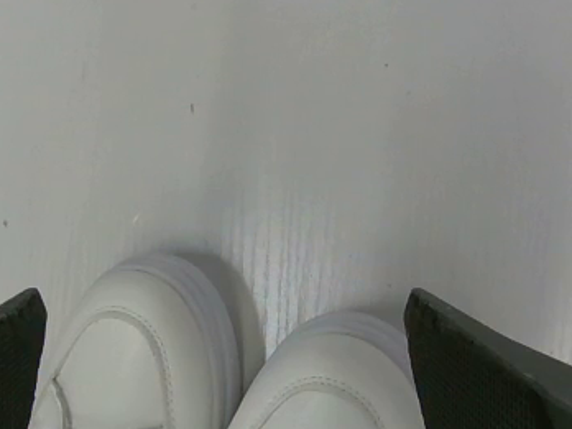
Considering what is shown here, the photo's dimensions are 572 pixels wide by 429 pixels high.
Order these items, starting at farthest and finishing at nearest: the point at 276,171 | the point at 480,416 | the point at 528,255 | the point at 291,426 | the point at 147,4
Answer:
the point at 147,4 → the point at 276,171 → the point at 528,255 → the point at 291,426 → the point at 480,416

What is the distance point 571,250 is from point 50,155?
0.781ft

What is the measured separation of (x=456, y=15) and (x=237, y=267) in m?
0.14

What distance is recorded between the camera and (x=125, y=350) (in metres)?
0.24

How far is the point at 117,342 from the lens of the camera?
243 mm

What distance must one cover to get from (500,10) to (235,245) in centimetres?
14.1

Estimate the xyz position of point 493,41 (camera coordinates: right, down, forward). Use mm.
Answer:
(79, -66, 252)

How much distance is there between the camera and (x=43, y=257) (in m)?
0.31

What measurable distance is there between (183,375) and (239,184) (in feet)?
0.28

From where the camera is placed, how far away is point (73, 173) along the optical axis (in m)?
0.31

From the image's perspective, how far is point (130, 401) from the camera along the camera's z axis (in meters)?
0.24

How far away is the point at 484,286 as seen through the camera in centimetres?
24.8

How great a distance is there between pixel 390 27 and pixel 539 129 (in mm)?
71

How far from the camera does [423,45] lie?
10.27 inches

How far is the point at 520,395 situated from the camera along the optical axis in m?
0.09

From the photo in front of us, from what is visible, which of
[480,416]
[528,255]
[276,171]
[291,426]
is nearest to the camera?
[480,416]

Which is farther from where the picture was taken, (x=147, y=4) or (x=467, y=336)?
(x=147, y=4)

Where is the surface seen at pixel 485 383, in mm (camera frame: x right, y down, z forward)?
(32, 27, 105)

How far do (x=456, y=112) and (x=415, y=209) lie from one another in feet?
0.13

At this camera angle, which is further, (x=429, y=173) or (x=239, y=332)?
(x=239, y=332)

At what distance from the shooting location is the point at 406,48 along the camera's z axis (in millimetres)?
263

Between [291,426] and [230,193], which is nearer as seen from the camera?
[291,426]

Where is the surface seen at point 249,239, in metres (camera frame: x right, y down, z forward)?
(-0.016, 0.011, 0.279)
